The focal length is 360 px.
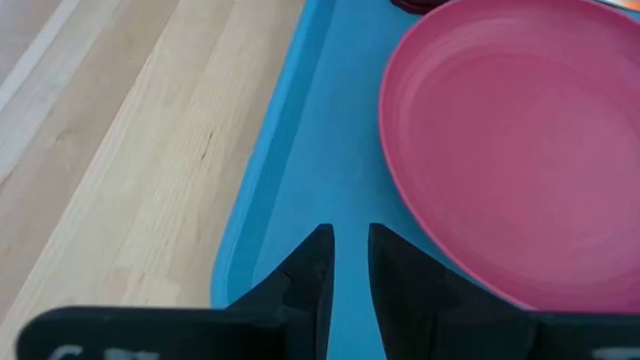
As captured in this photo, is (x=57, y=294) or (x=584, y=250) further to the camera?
(x=584, y=250)

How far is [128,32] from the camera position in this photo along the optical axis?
0.30m

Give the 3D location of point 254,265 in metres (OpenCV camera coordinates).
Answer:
(-0.043, 0.056, 0.232)

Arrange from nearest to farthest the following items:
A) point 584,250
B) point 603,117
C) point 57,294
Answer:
point 57,294 < point 584,250 < point 603,117

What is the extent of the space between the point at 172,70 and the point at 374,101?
0.17 metres

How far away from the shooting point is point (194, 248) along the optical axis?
233 millimetres

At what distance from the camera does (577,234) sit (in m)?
0.25

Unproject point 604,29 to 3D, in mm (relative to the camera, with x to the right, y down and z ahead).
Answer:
(237, -126, 297)

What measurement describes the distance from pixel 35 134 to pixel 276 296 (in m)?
0.29

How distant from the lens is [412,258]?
80mm

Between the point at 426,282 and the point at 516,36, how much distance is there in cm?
31.1

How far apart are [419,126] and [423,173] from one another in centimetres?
3.8

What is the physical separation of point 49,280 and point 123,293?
0.05m

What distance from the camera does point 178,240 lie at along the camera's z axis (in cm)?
23.5

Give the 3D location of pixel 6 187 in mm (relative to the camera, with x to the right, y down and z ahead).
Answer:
(-219, 5, 242)

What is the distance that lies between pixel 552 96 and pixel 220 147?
271mm

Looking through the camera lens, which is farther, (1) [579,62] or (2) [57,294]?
(1) [579,62]

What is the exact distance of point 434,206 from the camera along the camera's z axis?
0.806 feet

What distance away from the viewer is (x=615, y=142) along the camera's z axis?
0.28 meters

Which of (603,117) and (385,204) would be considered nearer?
(385,204)

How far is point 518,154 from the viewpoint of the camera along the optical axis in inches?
10.62

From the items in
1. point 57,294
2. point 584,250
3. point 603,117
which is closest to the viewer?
point 57,294

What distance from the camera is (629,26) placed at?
0.29 meters
